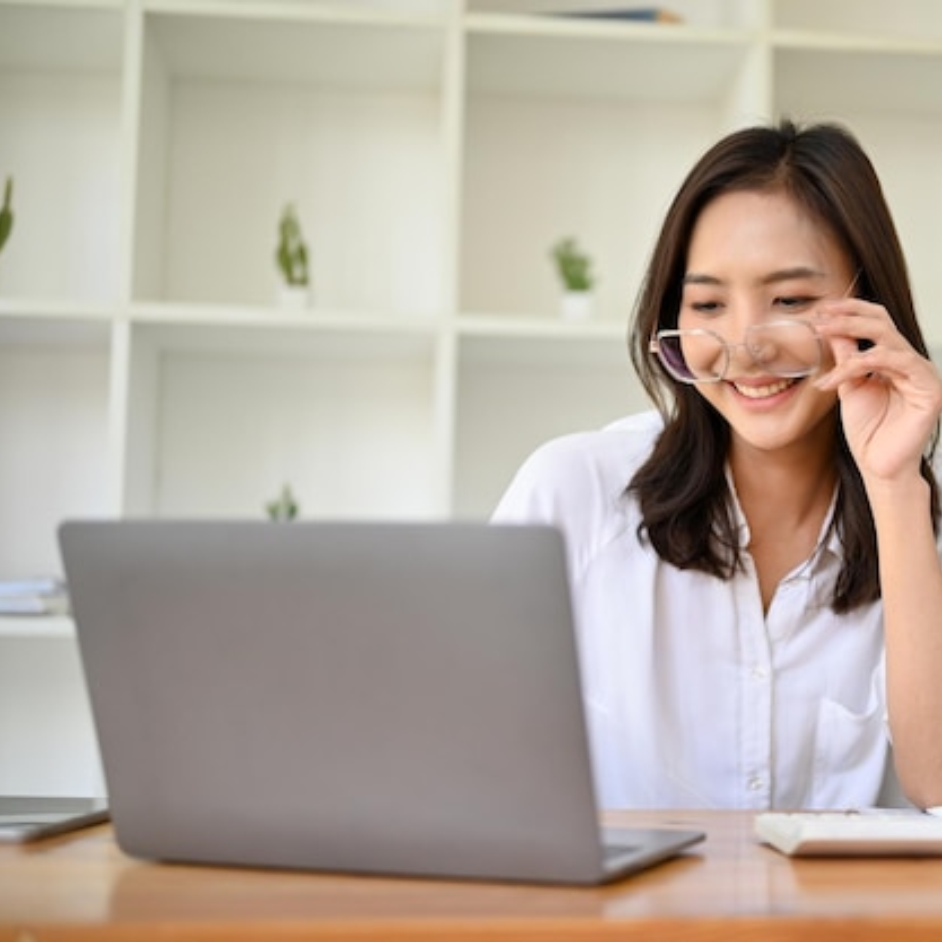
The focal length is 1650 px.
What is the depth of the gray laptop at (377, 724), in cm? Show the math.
Opposite edges: (114, 828), (701, 832)
Physical size: about 34.5 cm
Size in the image = sqrt((701 - 114)^2 + (832 - 828)^2) = 587 px
Depth = focal length * physical size / size in the image = 1650 * 34.5 / 587 = 97.0 cm
